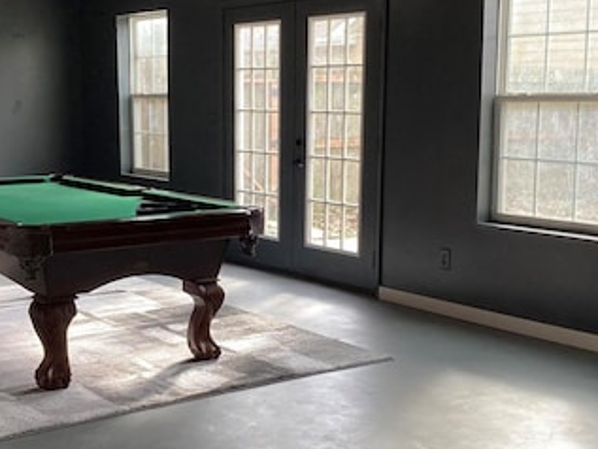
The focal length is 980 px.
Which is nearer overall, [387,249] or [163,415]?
[163,415]

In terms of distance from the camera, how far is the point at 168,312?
19.4 feet

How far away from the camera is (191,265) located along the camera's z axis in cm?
472

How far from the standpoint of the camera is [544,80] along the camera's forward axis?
5.48 meters

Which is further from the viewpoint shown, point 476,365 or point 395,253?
point 395,253

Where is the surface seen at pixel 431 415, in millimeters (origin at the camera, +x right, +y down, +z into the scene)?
(557, 810, 4130)

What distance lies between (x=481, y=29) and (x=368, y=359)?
206 centimetres

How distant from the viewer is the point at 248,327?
220 inches

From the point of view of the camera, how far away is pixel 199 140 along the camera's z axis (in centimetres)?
798

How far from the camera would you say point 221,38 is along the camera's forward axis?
300 inches

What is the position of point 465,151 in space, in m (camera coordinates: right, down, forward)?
(0.98, -0.43, 5.85)

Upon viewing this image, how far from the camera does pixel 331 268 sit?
273 inches

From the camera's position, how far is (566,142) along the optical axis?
5395 mm

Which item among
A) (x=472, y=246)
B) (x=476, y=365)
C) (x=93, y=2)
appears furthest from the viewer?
(x=93, y=2)

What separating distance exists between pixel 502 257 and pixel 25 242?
2.85m

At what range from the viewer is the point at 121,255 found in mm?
4379

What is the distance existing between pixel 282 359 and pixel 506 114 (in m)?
2.00

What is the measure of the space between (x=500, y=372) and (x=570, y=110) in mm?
1540

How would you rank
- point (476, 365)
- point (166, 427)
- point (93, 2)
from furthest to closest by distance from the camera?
point (93, 2)
point (476, 365)
point (166, 427)

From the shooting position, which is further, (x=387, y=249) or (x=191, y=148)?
(x=191, y=148)

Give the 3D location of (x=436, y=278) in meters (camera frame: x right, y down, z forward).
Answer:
(0.86, 0.34, 6.12)

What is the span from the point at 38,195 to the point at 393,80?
7.64 ft

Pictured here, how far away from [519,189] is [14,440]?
3.24 metres
